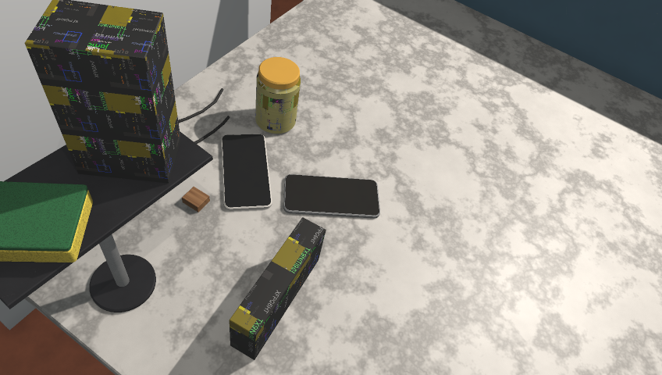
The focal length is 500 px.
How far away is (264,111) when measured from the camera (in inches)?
34.32

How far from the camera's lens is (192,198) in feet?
2.585

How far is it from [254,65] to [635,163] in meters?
0.792

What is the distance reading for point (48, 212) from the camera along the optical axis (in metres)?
0.471

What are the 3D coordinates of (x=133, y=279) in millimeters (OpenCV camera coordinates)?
(-277, 128, 702)

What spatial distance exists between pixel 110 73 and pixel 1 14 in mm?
684

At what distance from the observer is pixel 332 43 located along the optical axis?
1101mm

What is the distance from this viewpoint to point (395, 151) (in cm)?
93.2

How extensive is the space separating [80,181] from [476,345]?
563 mm

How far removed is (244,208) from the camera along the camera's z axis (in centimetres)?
80.1

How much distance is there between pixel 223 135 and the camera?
896 millimetres

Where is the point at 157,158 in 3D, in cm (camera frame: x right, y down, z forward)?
(-17.7, -3.0, 51.0)

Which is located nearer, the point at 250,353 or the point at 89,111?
the point at 89,111

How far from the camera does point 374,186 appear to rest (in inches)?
34.00

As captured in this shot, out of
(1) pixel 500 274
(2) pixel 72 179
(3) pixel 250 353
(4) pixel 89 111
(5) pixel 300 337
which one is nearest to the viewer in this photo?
(4) pixel 89 111

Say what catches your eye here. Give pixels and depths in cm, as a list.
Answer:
- phone (331, 196): 83.7 cm
- block (196, 199): 78.8 cm
- box (109, 87): 43.7 cm

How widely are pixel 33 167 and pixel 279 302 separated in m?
0.317

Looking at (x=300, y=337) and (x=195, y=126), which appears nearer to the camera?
(x=300, y=337)
